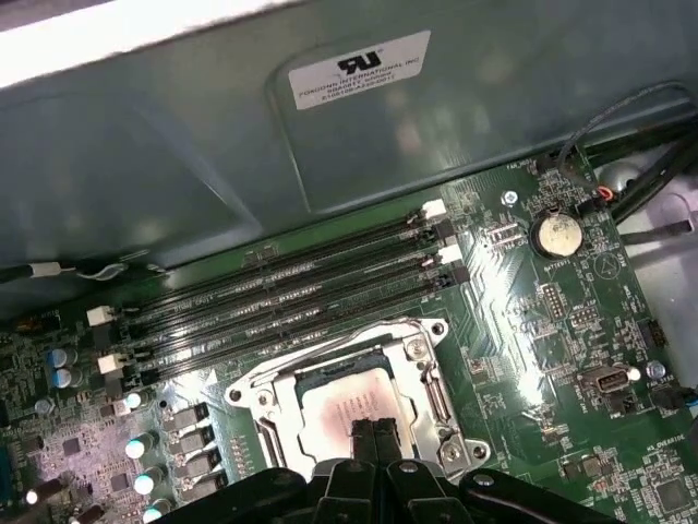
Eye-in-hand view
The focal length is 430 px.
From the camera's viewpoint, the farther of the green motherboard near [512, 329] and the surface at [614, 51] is the green motherboard near [512, 329].
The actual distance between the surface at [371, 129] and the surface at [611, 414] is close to 16.7 centimeters.
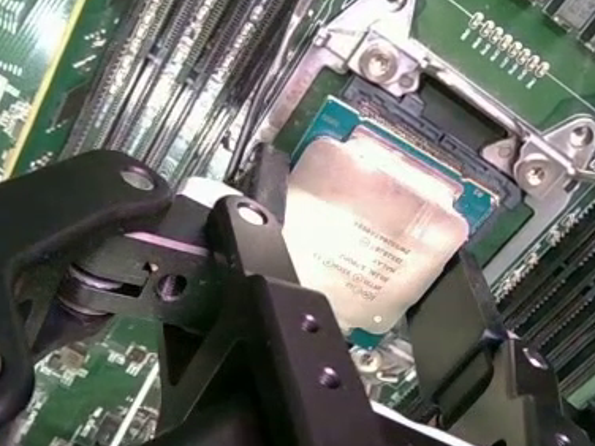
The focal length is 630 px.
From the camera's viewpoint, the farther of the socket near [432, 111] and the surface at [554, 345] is the surface at [554, 345].
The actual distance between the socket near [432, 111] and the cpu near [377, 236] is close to 3.3 centimeters.
